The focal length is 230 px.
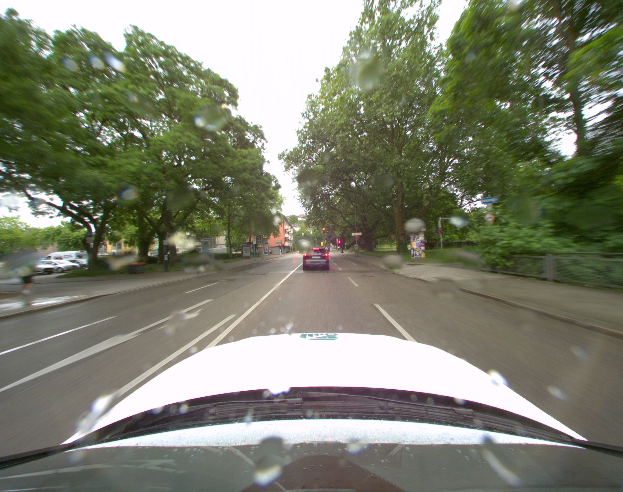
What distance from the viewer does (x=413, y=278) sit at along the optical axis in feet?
38.5

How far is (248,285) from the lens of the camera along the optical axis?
9968 millimetres

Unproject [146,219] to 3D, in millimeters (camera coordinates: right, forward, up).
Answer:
(-17094, 23562, 2510)

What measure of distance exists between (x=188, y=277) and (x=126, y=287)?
395cm

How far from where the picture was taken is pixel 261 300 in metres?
6.90

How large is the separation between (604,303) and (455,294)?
114 inches

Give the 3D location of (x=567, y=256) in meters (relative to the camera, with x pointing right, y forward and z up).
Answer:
(7.81, 7.24, -0.37)

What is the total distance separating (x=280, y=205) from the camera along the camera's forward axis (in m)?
52.5

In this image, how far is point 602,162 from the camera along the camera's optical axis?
9.70m

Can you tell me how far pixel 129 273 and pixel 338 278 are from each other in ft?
57.0

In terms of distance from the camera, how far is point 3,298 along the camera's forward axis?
9.05 meters

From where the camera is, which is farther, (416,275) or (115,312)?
(416,275)

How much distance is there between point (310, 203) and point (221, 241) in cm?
4665

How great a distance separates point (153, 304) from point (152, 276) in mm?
11652

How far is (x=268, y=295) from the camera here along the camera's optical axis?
296 inches

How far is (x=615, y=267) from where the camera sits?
7195mm

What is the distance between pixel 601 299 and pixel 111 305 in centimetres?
1299

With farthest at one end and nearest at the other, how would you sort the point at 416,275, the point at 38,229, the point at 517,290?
the point at 38,229 > the point at 416,275 > the point at 517,290

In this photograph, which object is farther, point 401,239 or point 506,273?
point 401,239

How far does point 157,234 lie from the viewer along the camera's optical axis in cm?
2388

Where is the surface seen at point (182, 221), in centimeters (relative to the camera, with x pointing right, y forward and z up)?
(-1441, 2518, 242)

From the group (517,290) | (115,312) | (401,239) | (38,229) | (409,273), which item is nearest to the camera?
(115,312)

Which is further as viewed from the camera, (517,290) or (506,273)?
(506,273)
